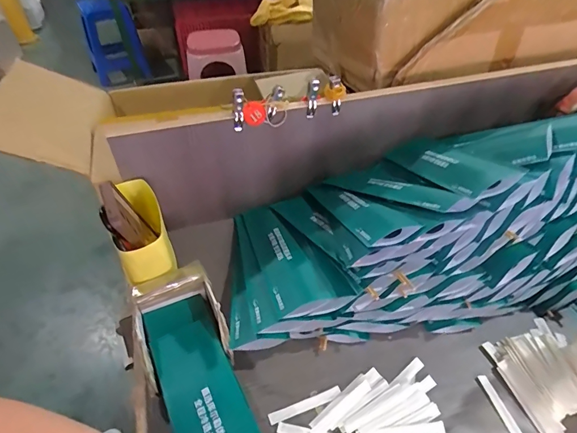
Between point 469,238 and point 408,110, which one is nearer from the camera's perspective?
point 469,238

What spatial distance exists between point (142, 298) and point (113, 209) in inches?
4.78

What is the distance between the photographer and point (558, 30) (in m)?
0.744

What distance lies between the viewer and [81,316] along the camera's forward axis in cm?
126.7

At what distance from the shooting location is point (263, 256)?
0.575 m

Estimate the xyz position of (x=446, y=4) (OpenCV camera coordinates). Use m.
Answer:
(0.274, -0.367, 0.668)

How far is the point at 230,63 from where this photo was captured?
1918mm

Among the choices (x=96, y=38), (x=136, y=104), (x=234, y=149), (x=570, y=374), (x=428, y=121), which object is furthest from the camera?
(x=96, y=38)

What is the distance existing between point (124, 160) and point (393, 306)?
17.08 inches

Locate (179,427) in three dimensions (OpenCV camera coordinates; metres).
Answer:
(-0.121, 0.235, 0.430)

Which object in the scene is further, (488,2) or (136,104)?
(136,104)

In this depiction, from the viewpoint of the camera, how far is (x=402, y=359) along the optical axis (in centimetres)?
49.9

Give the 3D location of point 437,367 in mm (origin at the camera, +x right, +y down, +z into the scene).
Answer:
(190, 192, 490)

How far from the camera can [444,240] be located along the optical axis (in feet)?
1.560

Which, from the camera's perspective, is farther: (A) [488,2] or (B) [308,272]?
(A) [488,2]

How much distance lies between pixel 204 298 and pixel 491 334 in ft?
1.310

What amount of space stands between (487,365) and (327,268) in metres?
0.239

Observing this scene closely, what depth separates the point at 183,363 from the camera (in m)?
0.464

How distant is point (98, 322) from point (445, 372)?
1.152 meters

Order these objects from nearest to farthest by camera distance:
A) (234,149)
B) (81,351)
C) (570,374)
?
1. (570,374)
2. (234,149)
3. (81,351)

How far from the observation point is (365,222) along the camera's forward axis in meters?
0.516

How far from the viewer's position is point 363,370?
1.605 ft

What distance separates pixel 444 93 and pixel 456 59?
0.128 m
